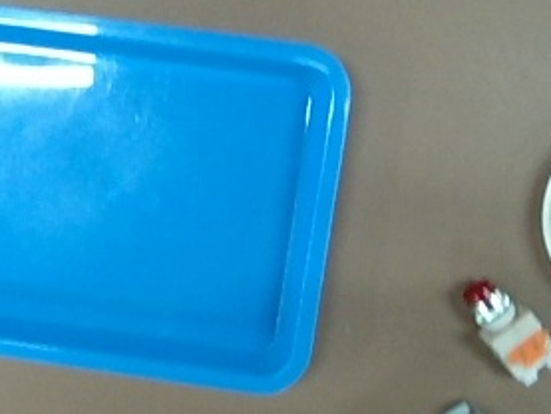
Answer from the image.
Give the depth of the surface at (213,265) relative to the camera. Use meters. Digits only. 0.611
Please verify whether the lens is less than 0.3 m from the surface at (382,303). no
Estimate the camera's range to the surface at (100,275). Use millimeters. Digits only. 602
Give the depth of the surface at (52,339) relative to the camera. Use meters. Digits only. 0.586
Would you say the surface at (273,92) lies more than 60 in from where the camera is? no
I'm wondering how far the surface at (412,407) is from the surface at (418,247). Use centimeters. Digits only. 12.8
